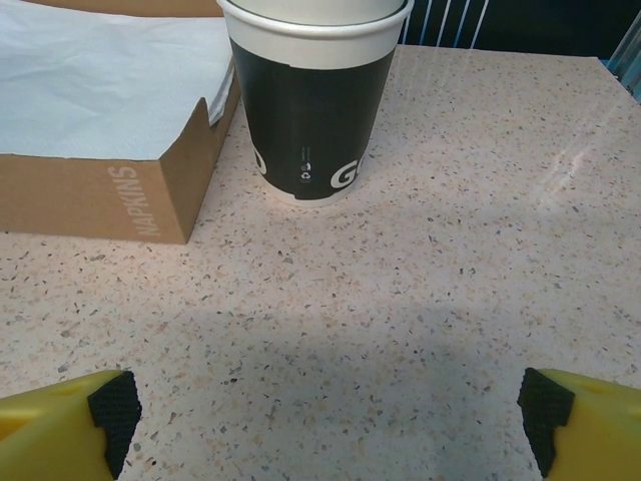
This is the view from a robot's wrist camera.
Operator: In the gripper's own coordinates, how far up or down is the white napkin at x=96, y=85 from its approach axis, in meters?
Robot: up 0.054
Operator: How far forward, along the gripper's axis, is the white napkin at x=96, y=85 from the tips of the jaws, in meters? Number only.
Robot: 0.185
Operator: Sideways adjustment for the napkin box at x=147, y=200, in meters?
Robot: left 0.087
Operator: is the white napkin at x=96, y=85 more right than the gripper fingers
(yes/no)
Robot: No.
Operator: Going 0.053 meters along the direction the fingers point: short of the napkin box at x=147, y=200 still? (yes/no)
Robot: Yes.
